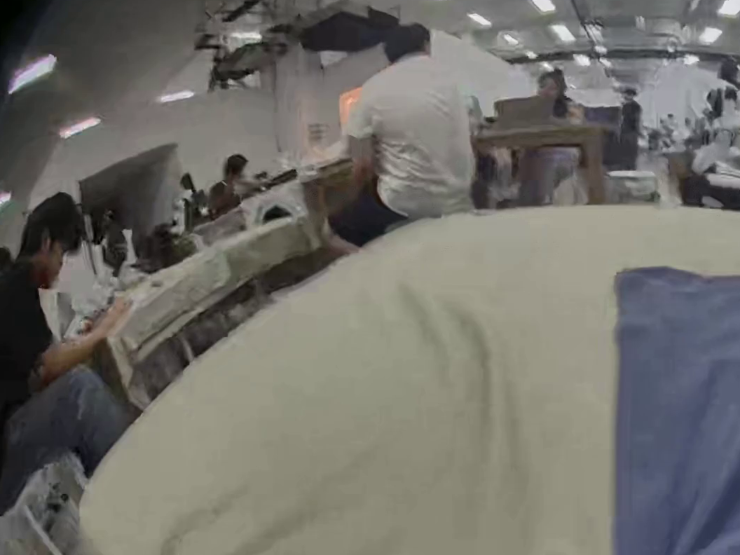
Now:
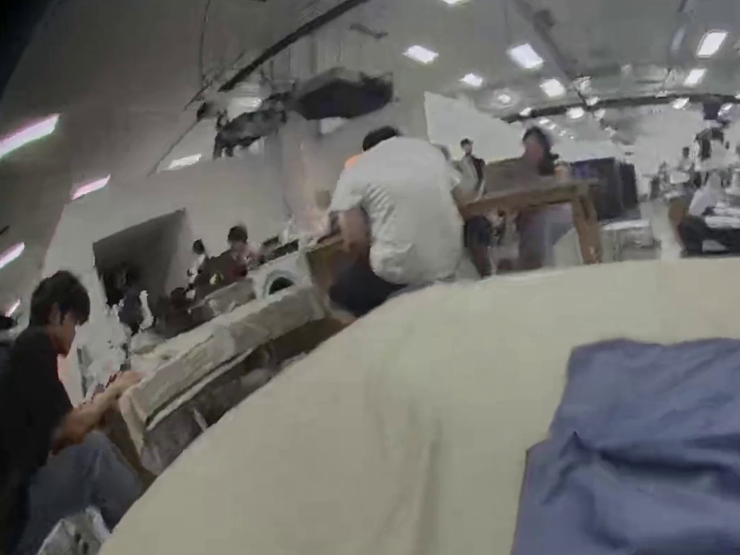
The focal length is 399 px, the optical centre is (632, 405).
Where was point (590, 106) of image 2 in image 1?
[598, 55]
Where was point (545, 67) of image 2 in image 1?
[557, 13]
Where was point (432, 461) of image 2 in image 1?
[501, 360]
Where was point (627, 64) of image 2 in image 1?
[641, 16]
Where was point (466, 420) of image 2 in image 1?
[527, 327]
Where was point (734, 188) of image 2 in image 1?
[737, 150]
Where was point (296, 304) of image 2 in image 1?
[294, 232]
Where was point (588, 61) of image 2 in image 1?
[603, 9]
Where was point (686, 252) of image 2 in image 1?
[687, 206]
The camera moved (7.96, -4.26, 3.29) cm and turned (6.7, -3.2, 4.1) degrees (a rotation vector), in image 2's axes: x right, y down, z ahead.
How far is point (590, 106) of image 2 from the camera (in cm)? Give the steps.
Match in image 1: (598, 55)
Lens distortion: too large to triangulate
Depth ≈ 613.7 cm
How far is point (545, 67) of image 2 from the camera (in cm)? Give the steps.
Match in image 1: (557, 13)
Lens distortion: too large to triangulate
Depth ≈ 578.5 cm
